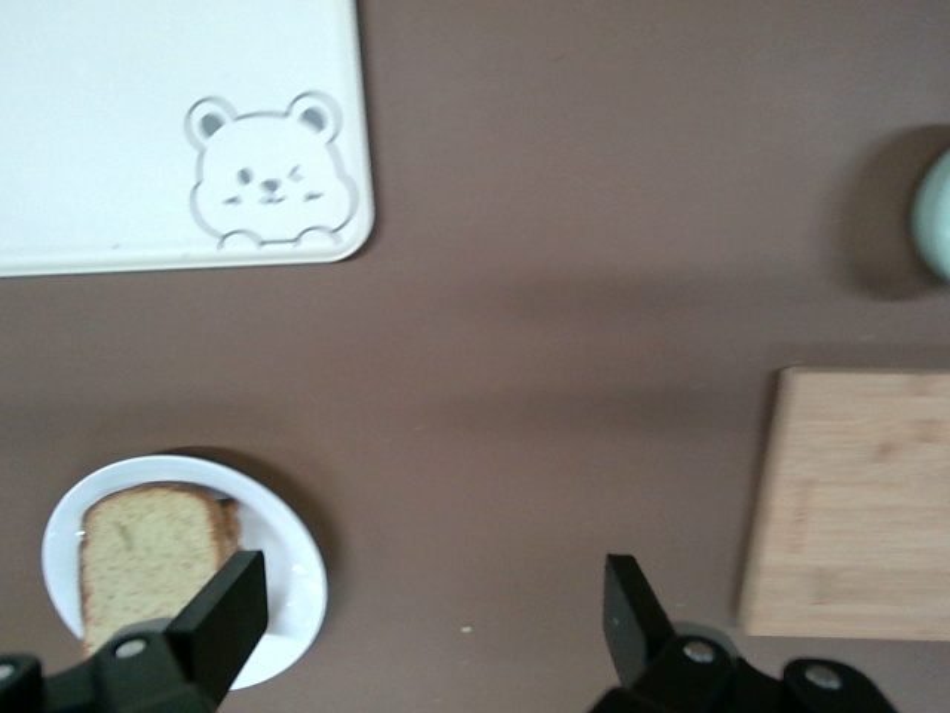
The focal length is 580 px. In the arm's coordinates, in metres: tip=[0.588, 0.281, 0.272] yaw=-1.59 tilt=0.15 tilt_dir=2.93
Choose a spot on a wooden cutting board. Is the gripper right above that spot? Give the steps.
Wooden cutting board: at (849, 556)
Where the gripper would land: (471, 341)
Error right in the picture ≈ 0.308 m
Error up in the picture ≈ -0.180 m
Picture right, in the arm's axes = (cos(yaw), sin(yaw)) = (cos(-1.59), sin(-1.59)) = (-0.019, -1.000)
Picture up, in the arm's axes = (-sin(yaw), cos(yaw)) = (1.000, -0.019)
Move = error right × picture right + error up × picture up = 0.308 × (-0.019, -1.000) + (-0.180) × (1.000, -0.019) = (-0.186, -0.305) m
New position = tip + move = (0.588, 0.281) + (-0.186, -0.305) = (0.402, -0.024) m
Distance to move = √((-0.186)² + (-0.305)²) = 0.357 m
Lined up (within 0.02 m)? 0.357 ≥ 0.02, so no
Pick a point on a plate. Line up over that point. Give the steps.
Plate: at (272, 528)
Where the gripper would land: (471, 341)
Error right in the picture ≈ -0.162 m
Error up in the picture ≈ -0.149 m
Picture right, in the arm's axes = (cos(yaw), sin(yaw)) = (cos(-1.59), sin(-1.59)) = (-0.019, -1.000)
Picture up, in the arm's axes = (-sin(yaw), cos(yaw)) = (1.000, -0.019)
Move = error right × picture right + error up × picture up = -0.162 × (-0.019, -1.000) + (-0.149) × (1.000, -0.019) = (-0.146, 0.165) m
New position = tip + move = (0.588, 0.281) + (-0.146, 0.165) = (0.442, 0.446) m
Distance to move = √((-0.146)² + 0.165²) = 0.220 m
Lined up already (within 0.02 m)? 0.220 ≥ 0.02, so no
